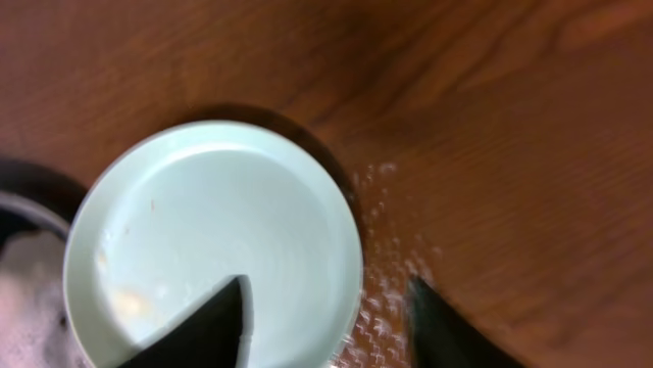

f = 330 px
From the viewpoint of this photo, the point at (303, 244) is 22.9 cm away.
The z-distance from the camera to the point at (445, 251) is 22.0 cm.
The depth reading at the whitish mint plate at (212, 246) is 23.7 cm.
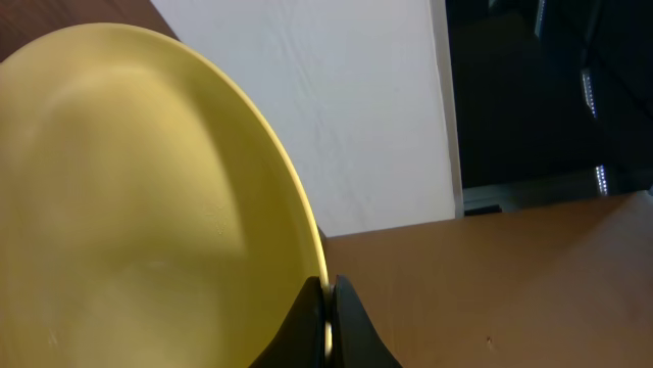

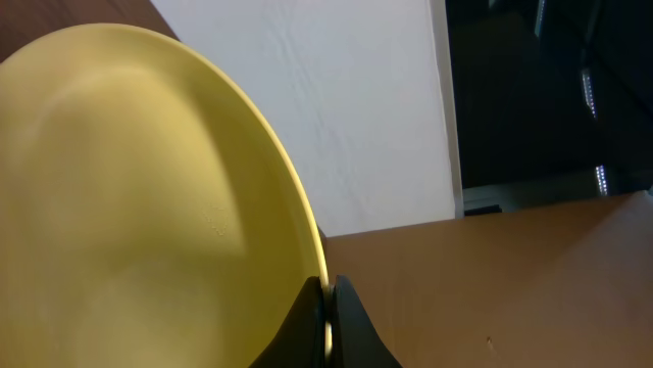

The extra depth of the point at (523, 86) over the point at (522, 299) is 44.8 cm.
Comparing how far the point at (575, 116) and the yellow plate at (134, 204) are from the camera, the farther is the point at (575, 116).
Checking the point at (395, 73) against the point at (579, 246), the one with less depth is the point at (395, 73).
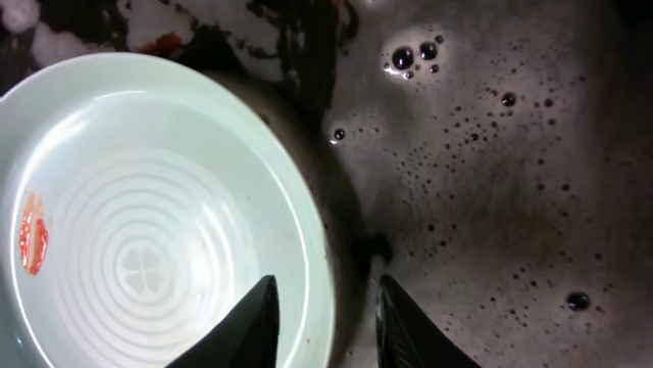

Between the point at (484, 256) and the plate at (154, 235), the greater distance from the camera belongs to the plate at (154, 235).
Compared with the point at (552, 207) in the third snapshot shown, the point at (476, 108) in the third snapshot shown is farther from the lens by 32.7 cm.
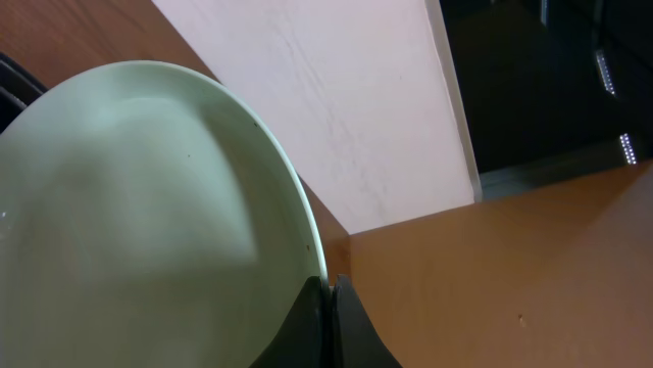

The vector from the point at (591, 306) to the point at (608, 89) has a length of 87.4 cm.
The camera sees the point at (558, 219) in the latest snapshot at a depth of 72.2 cm.
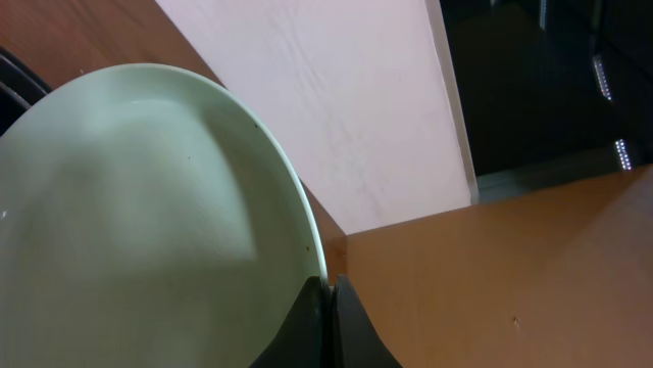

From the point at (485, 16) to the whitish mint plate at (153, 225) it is 130.2 cm.
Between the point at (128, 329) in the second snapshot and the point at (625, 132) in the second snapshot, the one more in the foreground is the point at (128, 329) in the second snapshot.
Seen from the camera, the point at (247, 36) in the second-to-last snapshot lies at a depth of 50.8 cm.
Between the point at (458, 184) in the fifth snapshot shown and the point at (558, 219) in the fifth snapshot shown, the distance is 21.9 cm.
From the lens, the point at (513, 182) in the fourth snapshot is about 11.8 cm away.
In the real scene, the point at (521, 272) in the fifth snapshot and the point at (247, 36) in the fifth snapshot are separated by 69.9 cm, point to point.
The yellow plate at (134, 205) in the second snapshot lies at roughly 12.4 cm from the camera.
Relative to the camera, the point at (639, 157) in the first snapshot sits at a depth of 20.9 cm.
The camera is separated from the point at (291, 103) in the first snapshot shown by 23.6 cm.
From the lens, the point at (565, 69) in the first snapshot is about 21.6 cm away.
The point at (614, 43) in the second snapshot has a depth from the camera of 122.1 cm.
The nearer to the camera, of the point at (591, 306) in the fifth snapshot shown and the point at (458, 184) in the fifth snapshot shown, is the point at (591, 306) in the fifth snapshot shown.
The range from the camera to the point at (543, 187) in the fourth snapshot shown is 11.7 cm.
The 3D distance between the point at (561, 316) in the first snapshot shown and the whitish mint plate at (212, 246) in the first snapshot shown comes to 23.7 cm.
